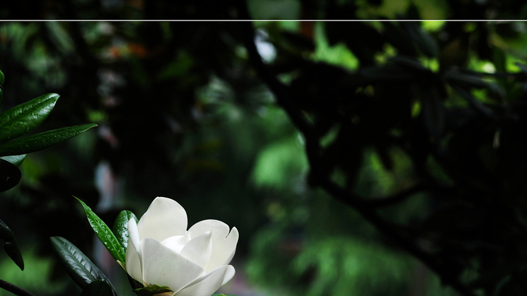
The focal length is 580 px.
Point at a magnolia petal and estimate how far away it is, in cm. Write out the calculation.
Location: (167, 266)
Opposite edges: (141, 250), (197, 279)
Apparent size = sqrt((197 - 141)^2 + (279 - 250)^2) = 63 px
Real size ≈ 8.2 cm
Depth = focal length * real size / apparent size = 580 * 8.2 / 63 = 75.5 cm
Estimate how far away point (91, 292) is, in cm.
77.6
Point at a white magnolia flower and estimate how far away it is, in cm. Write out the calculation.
Location: (180, 252)
Opposite edges: (128, 233), (233, 273)
Apparent size = sqrt((233 - 128)^2 + (273 - 233)^2) = 112 px
Real size ≈ 15.0 cm
Depth = focal length * real size / apparent size = 580 * 15.0 / 112 = 77.7 cm
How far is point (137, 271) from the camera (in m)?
0.78
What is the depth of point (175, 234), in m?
0.82
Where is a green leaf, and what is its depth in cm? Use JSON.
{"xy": [39, 140], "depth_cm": 79.7}
